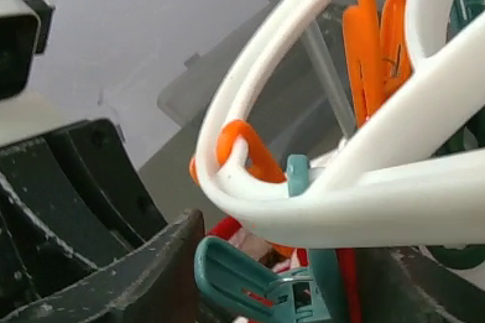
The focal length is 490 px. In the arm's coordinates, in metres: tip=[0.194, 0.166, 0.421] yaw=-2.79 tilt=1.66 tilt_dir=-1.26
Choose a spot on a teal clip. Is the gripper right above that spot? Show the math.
Teal clip: pixel (261, 287)
Going straight down, the gripper lands at: (279, 218)
Error right in the image ≈ -0.009 m
Error up in the image ≈ -0.018 m
Image right, in the arm's axes = (cos(yaw), sin(yaw)) = (cos(-2.79), sin(-2.79)) = (-0.939, -0.344)
Image up, in the arm's axes = (-sin(yaw), cos(yaw)) = (0.344, -0.939)
Move = error right × image right + error up × image up = -0.009 × (-0.939, -0.344) + (-0.018) × (0.344, -0.939) = (0.002, 0.020) m
Goal = tip + move = (0.194, 0.166) + (0.002, 0.020) = (0.196, 0.186) m
Length of the move = √(0.002² + 0.020²) = 0.02010 m
Lined up (within 0.02 m)? 0.02010 ≥ 0.02, so no
